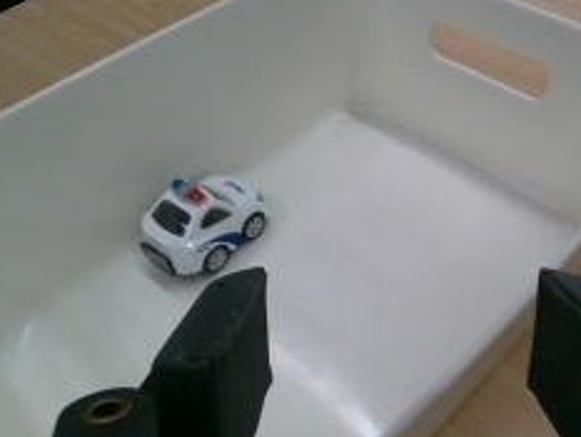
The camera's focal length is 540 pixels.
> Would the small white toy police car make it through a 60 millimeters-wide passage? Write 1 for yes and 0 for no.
1
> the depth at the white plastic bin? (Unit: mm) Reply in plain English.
It's 309 millimeters away.
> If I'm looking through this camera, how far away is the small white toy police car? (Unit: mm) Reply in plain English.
261 millimeters or so.
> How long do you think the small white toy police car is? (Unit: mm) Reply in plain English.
Roughly 62 millimeters.
